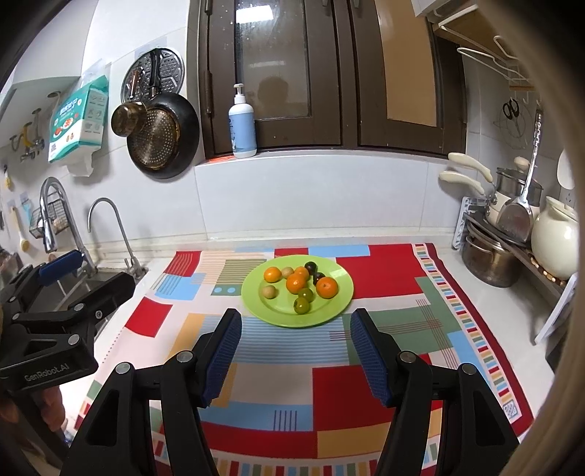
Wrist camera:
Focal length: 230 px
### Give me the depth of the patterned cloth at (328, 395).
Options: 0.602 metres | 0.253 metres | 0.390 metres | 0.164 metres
0.253 metres

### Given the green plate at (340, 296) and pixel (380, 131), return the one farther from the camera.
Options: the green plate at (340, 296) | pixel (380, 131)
pixel (380, 131)

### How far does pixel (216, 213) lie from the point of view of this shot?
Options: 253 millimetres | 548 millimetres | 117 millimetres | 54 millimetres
548 millimetres

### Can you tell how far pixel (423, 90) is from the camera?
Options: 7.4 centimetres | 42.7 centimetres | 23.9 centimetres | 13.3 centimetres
42.7 centimetres

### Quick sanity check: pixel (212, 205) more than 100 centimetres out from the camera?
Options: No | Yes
No

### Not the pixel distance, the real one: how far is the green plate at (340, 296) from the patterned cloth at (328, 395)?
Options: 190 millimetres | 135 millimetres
190 millimetres

